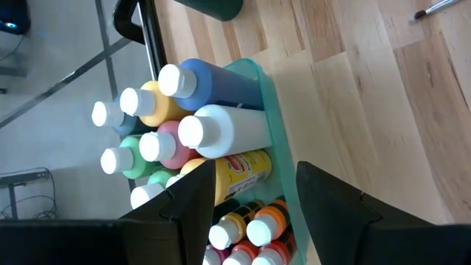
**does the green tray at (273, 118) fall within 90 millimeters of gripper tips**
No.

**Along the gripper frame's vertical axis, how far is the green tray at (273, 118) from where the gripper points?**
Down by 24 millimeters.

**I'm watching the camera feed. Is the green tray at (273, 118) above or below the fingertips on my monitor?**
Above.

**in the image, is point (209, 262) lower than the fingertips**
Yes.

